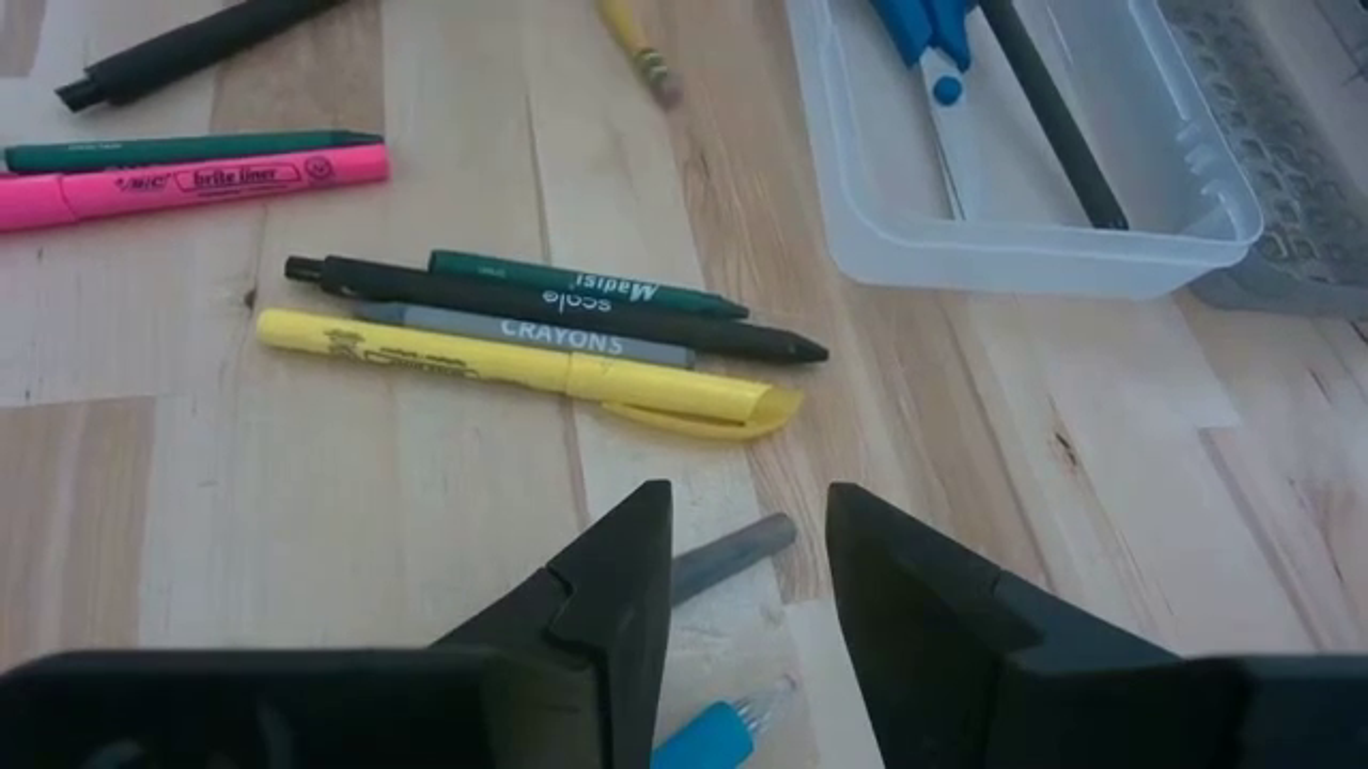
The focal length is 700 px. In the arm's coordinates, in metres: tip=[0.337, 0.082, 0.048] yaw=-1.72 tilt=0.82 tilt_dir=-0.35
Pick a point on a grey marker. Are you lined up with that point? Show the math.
Grey marker: pixel (727, 560)
Spot straight below the gripper: (673, 580)
Gap right in the image ≈ 0.012 m
Gap up in the image ≈ 0.005 m
Image right, in the arm's axes = (cos(yaw), sin(yaw)) = (cos(-1.72), sin(-1.72)) = (-0.149, -0.989)
Image up, in the arm's axes = (-sin(yaw), cos(yaw)) = (0.989, -0.149)
Move = gap right × image right + gap up × image up = 0.012 × (-0.149, -0.989) + 0.005 × (0.989, -0.149) = (0.003, -0.013) m
Target = tip + move = (0.337, 0.082) + (0.003, -0.013) = (0.340, 0.069) m
Distance to move = √(0.003² + (-0.013)²) = 0.013 m
Lined up (within 0.02 m)? 0.013 < 0.02, so yes
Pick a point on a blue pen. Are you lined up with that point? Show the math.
Blue pen: pixel (717, 735)
Spot straight below the gripper: (673, 580)
Gap right in the image ≈ 0.008 m
Gap up in the image ≈ -0.034 m
Image right, in the arm's axes = (cos(yaw), sin(yaw)) = (cos(-1.72), sin(-1.72)) = (-0.149, -0.989)
Image up, in the arm's axes = (-sin(yaw), cos(yaw)) = (0.989, -0.149)
Move = gap right × image right + gap up × image up = 0.008 × (-0.149, -0.989) + (-0.034) × (0.989, -0.149) = (-0.035, -0.003) m
Target = tip + move = (0.337, 0.082) + (-0.035, -0.003) = (0.302, 0.079) m
Distance to move = √((-0.035)² + (-0.003)²) = 0.035 m
Lined up (within 0.02 m)? 0.035 ≥ 0.02, so no
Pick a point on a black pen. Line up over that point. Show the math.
Black pen: pixel (1048, 129)
Spot straight below the gripper: (673, 580)
Gap right in the image ≈ 0.133 m
Gap up in the image ≈ 0.163 m
Image right, in the arm's axes = (cos(yaw), sin(yaw)) = (cos(-1.72), sin(-1.72)) = (-0.149, -0.989)
Image up, in the arm's axes = (-sin(yaw), cos(yaw)) = (0.989, -0.149)
Move = gap right × image right + gap up × image up = 0.133 × (-0.149, -0.989) + 0.163 × (0.989, -0.149) = (0.141, -0.156) m
Target = tip + move = (0.337, 0.082) + (0.141, -0.156) = (0.478, -0.074) m
Distance to move = √(0.141² + (-0.156)²) = 0.210 m
Lined up before the move (within 0.02 m)? 0.210 ≥ 0.02, so no
